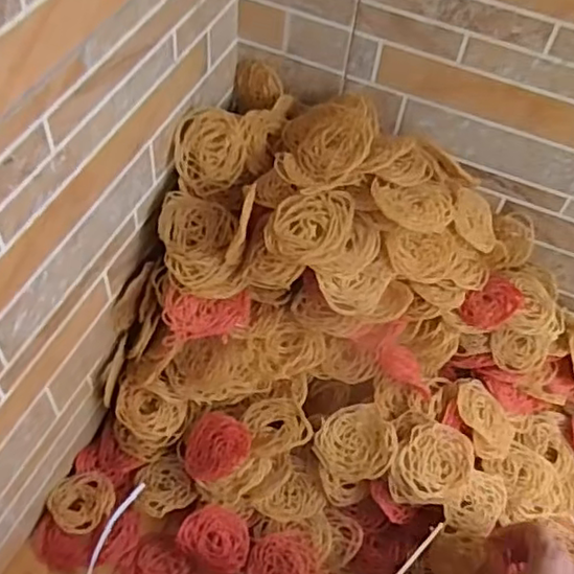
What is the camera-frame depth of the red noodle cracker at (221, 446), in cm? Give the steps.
Edges: (214, 411), (214, 481)
Actual size across the view: about 6.0 cm
Apparent size = 481 - 411 = 70 px
Focal length: about 660 px
Depth = focal length * actual size / apparent size = 660 * 6.0 / 70 = 56.6 cm
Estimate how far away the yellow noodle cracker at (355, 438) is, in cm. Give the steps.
Edges: (313, 443), (397, 443)
Actual size across the view: about 7.2 cm
Apparent size = 397 - 313 = 84 px
Depth = focal length * actual size / apparent size = 660 * 7.2 / 84 = 56.6 cm
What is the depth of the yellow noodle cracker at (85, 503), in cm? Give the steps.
Edges: (56, 525), (107, 477)
Actual size across the view: about 6.1 cm
Apparent size = sqrt((107 - 56)^2 + (525 - 477)^2) = 70 px
Depth = focal length * actual size / apparent size = 660 * 6.1 / 70 = 57.5 cm
